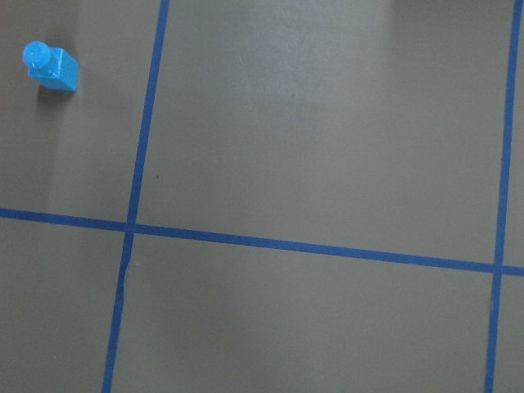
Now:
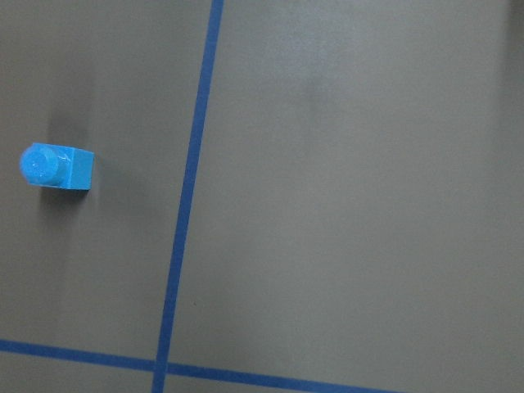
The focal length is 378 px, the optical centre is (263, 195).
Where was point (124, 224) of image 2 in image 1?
[101, 117]
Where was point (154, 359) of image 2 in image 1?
[125, 221]
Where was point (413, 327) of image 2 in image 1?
[332, 193]
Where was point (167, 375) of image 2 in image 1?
[135, 234]
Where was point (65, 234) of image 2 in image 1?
[56, 125]
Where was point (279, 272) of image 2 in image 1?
[224, 151]
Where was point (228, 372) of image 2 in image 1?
[185, 232]
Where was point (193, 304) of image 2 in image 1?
[156, 177]
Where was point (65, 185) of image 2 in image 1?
[55, 74]
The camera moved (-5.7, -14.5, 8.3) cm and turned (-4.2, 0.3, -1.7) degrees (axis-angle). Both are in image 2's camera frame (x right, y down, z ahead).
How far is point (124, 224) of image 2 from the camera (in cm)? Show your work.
Same point in image 1: (101, 117)
Lens distortion: small
With the camera's turn undone = (101, 117) rotated by (4.2, -0.3, 1.7) degrees = (98, 82)
Disparity in y = 82 - 224 = -142 px
Pixels from centre = 82 - 195 = -113 px
Depth = (focal length * move down - pixels from centre * move ahead) / disparity = (378 * (-14.5) - (-113) * 8.3) / (-142) = (-5481 - (-937.9)) / (-142) = -4543.1 / (-142) = 32.0 cm
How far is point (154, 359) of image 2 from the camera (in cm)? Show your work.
Same point in image 1: (125, 221)
Lens distortion: small
With the camera's turn undone = (125, 221) rotated by (4.2, -0.3, 1.7) degrees = (123, 189)
Disparity in y = 189 - 359 = -170 px
Pixels from centre = 189 - 195 = -6 px
Depth = (focal length * move down - pixels from centre * move ahead) / disparity = (378 * (-14.5) - (-6) * 8.3) / (-170) = (-5481 - (-49.8)) / (-170) = -5431.2 / (-170) = 31.9 cm
